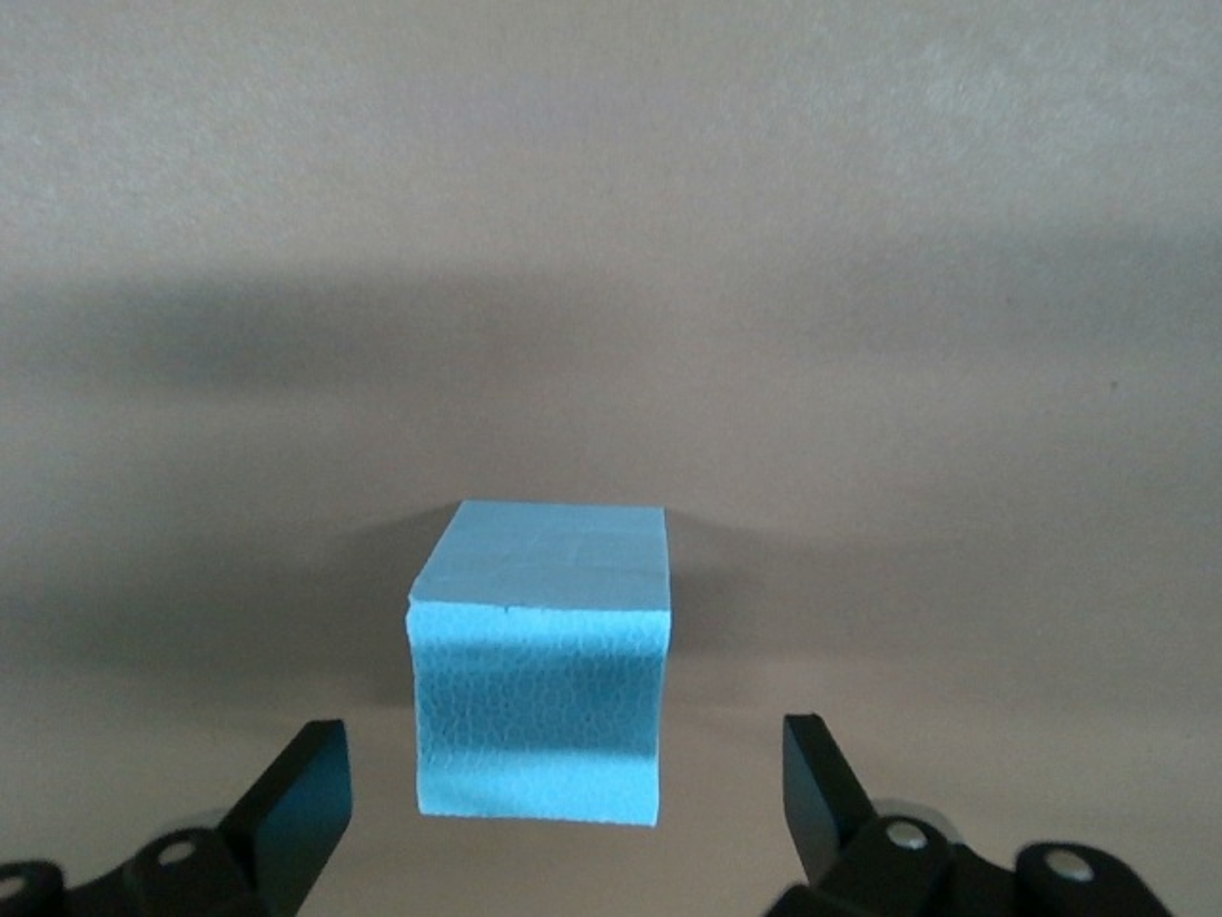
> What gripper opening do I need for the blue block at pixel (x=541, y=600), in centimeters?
5.2 cm.
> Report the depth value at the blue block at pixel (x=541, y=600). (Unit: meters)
0.154 m.
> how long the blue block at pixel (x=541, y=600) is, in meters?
0.078 m.
